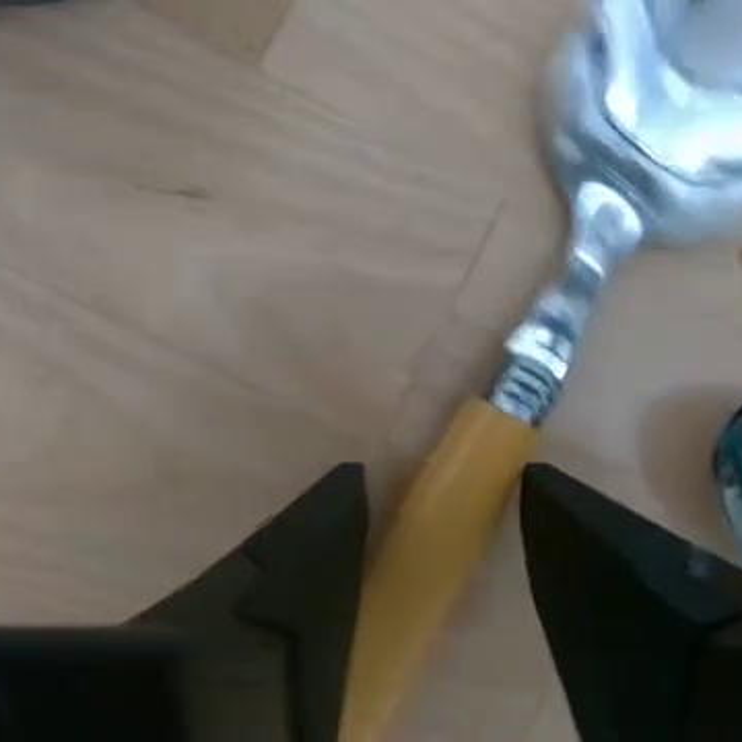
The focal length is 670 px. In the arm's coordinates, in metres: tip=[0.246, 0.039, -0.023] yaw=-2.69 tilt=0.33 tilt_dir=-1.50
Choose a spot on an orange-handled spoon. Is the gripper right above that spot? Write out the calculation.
Orange-handled spoon: at (532, 376)
Spot straight below the gripper: (440, 488)
Offset right in the picture ~ 0.012 m
Offset up in the picture ~ 0.018 m
Picture right, in the arm's axes = (cos(yaw), sin(yaw)) = (cos(-2.69), sin(-2.69)) = (-0.900, -0.436)
Picture up, in the arm's axes = (-sin(yaw), cos(yaw)) = (0.436, -0.900)
Move = offset right * picture right + offset up * picture up = 0.012 * (-0.900, -0.436) + 0.018 * (0.436, -0.900) = (-0.003, -0.021) m
Target = tip + move = (0.246, 0.039) + (-0.003, -0.021) = (0.243, 0.018) m
Length of the move = sqrt((-0.003)**2 + (-0.021)**2) = 0.021 m
Lined up (within 0.02 m)? 0.021 >= 0.02, so no
